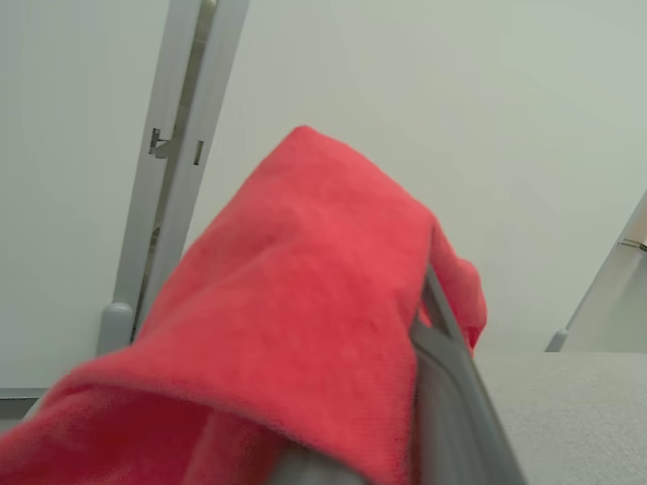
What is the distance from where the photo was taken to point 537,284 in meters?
1.081

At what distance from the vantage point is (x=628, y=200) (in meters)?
1.049

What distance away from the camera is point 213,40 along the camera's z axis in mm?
608

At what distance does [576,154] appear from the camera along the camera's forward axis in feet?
3.008

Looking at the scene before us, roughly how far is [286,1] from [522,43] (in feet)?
1.324

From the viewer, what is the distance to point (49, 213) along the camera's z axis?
2.142ft

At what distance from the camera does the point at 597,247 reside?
3.583 feet

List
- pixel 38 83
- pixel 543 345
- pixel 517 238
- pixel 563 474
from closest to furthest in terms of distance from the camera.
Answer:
pixel 563 474
pixel 38 83
pixel 517 238
pixel 543 345

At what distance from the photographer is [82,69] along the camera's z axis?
584 mm

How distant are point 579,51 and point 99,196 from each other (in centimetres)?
81.9

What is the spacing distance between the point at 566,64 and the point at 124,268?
2.660ft

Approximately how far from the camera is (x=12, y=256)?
0.663m

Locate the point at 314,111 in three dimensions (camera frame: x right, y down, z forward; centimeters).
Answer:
(-1.1, -19.3, 69.5)

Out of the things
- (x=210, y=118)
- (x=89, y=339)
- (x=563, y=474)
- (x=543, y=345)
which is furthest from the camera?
(x=543, y=345)

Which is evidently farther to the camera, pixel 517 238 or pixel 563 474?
pixel 517 238

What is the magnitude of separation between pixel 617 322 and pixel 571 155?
184.6 centimetres

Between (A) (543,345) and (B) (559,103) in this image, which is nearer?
(B) (559,103)

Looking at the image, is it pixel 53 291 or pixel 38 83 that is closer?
pixel 38 83

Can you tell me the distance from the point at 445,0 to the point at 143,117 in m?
0.457

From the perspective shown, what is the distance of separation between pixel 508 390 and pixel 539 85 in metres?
0.539

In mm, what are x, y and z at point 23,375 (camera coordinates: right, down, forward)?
(-439, 196, 750)

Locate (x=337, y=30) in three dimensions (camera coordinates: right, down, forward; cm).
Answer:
(2.1, -29.4, 64.7)

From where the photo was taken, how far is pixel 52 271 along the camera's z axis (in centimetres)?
69.0
